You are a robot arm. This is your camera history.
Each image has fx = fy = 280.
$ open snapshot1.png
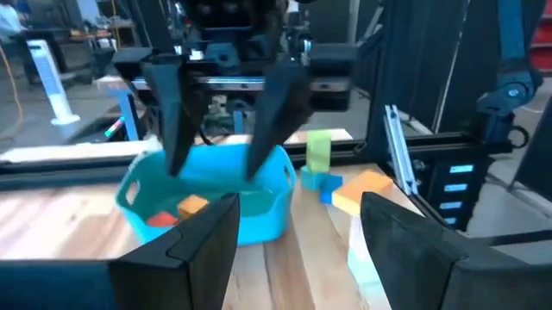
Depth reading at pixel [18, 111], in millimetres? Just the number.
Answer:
3600
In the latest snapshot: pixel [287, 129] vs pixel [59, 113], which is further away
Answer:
pixel [59, 113]
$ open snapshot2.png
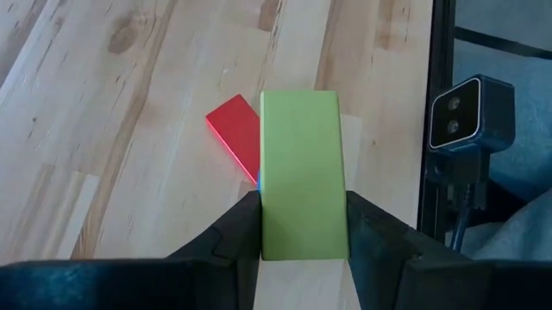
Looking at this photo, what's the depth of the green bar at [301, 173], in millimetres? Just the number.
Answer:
98
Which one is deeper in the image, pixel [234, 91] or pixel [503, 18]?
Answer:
pixel [503, 18]
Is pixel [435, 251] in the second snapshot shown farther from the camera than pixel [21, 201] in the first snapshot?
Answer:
Nope
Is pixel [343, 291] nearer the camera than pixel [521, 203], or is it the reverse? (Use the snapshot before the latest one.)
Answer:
pixel [343, 291]
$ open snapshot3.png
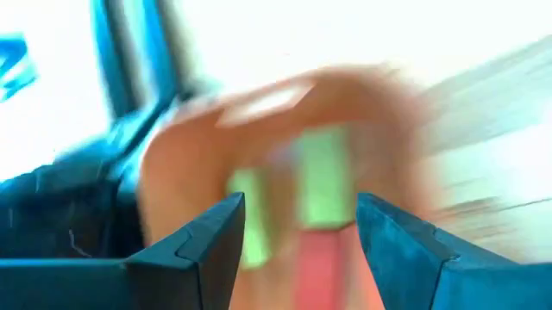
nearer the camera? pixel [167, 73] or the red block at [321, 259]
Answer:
red block at [321, 259]
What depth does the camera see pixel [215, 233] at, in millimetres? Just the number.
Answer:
70
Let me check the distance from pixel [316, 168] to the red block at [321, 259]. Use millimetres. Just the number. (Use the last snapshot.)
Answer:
60
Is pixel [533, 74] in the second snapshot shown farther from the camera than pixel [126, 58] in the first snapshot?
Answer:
Yep
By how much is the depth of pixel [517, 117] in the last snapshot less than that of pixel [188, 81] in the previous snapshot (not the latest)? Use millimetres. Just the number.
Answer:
63
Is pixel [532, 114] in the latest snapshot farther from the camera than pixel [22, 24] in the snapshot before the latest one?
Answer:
Nope
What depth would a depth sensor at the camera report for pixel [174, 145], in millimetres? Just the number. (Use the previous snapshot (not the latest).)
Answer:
201
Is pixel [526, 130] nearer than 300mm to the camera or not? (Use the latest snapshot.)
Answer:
Yep
